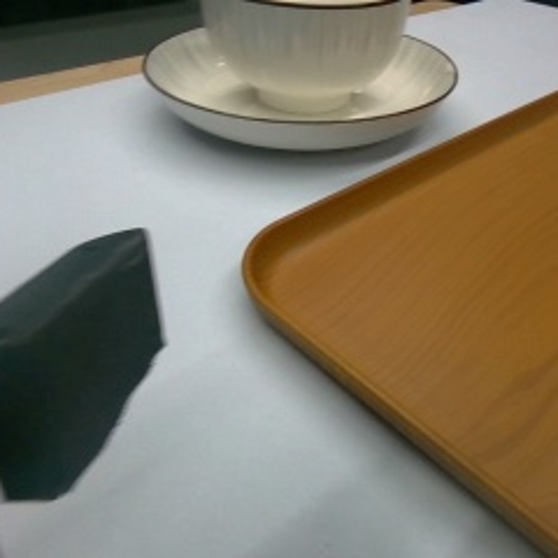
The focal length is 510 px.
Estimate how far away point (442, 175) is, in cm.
25.6
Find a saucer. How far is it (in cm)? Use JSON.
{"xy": [380, 98], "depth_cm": 32.1}
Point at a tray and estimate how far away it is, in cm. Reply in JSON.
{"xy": [435, 277], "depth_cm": 19.3}
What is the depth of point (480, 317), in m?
0.177
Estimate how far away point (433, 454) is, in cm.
12.9
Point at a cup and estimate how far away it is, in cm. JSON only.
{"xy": [305, 49], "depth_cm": 24.1}
